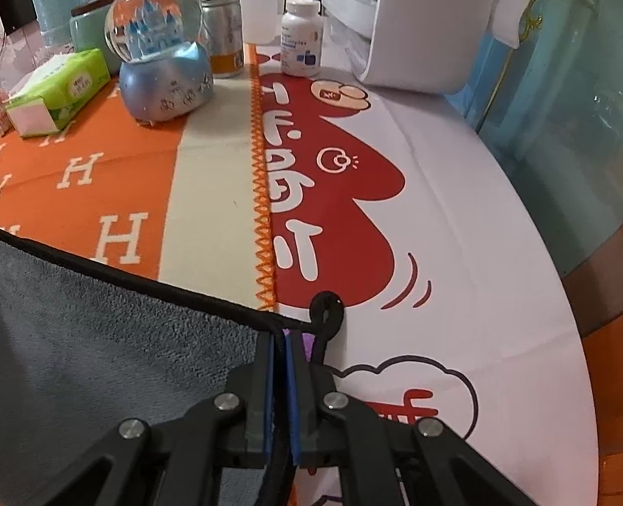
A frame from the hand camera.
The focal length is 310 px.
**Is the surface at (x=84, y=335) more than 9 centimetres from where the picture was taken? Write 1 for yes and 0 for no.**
1

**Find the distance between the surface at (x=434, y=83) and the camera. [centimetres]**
The distance between the lens and the surface at (x=434, y=83) is 33.2 centimetres.

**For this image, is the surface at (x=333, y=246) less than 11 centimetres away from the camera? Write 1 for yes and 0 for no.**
0

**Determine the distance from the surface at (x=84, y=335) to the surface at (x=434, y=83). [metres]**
distance from the surface at (x=84, y=335) to the surface at (x=434, y=83) is roughly 0.444 metres

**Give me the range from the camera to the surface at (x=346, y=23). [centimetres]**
In camera coordinates, the surface at (x=346, y=23) has a depth of 30.1 centimetres.

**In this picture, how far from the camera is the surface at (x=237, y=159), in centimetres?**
Looking through the camera, the surface at (x=237, y=159) is about 24.8 centimetres away.

